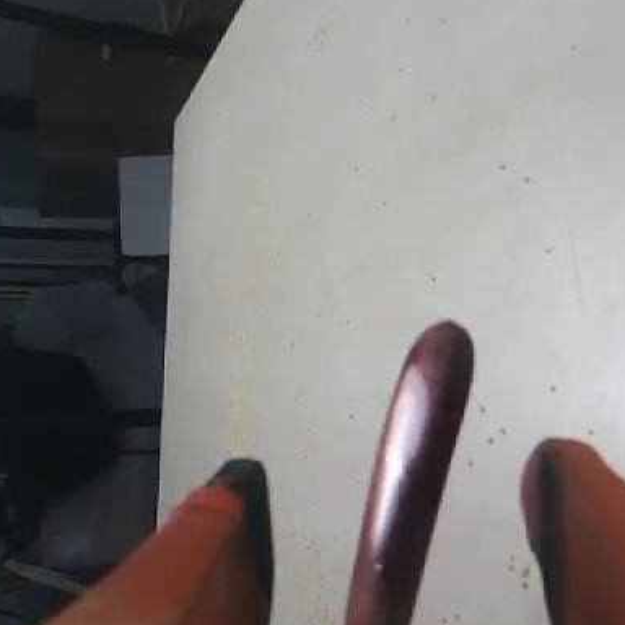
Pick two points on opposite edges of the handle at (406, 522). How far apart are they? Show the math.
True span ~ 1.1 cm
Endpoints: (365, 512), (433, 529)
Span in pixels = sqrt((433 - 365)**2 + (529 - 512)**2) = 70 px
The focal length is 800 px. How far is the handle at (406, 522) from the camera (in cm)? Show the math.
Depth = focal length * true span / span in pixels = 800 * 1.1 / 70 = 12.6 cm
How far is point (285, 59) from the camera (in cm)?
44.6
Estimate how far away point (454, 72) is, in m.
0.248
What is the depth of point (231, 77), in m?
0.594
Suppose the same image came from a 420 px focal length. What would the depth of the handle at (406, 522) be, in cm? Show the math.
Depth = focal length * true span / span in pixels = 420 * 1.1 / 70 = 6.6 cm
